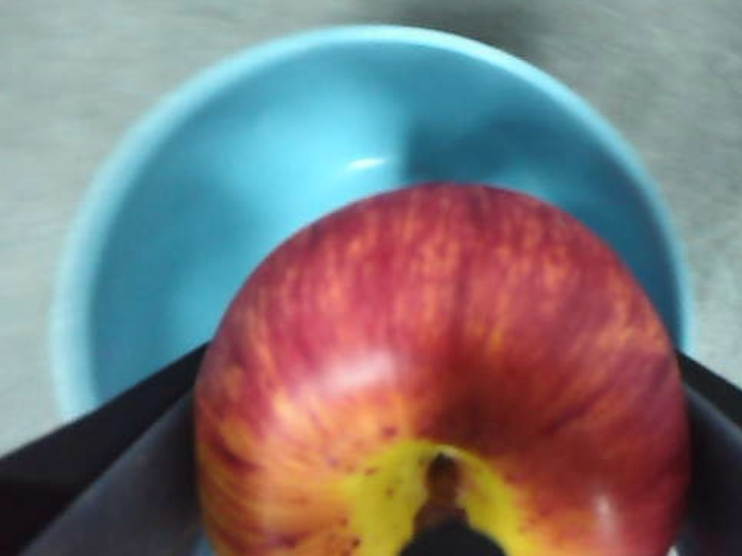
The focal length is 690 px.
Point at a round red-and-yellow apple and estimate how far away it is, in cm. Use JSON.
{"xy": [455, 321], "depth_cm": 8.0}
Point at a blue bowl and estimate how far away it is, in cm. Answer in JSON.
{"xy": [309, 122], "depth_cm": 15.8}
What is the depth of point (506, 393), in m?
0.08
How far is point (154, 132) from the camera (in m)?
0.13
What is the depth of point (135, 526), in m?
0.09
